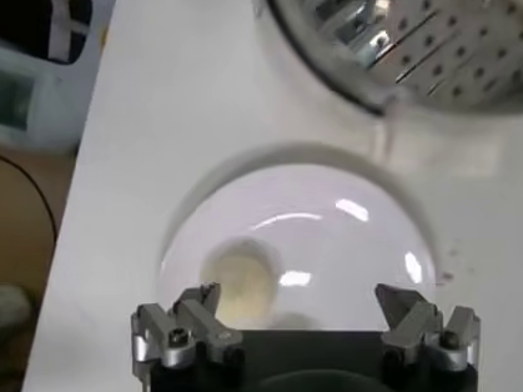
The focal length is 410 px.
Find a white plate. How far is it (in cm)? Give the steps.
Location: (338, 237)
Edges: (171, 244), (428, 249)
Span in the image = √((428 - 171)² + (249 - 244)²) = 257 px
True span ≈ 28.2 cm
Depth = focal length · true span / span in the image = 410 · 28.2 / 257 = 45.0 cm
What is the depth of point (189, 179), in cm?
45.0
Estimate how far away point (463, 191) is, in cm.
48.2
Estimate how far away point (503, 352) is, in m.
0.50
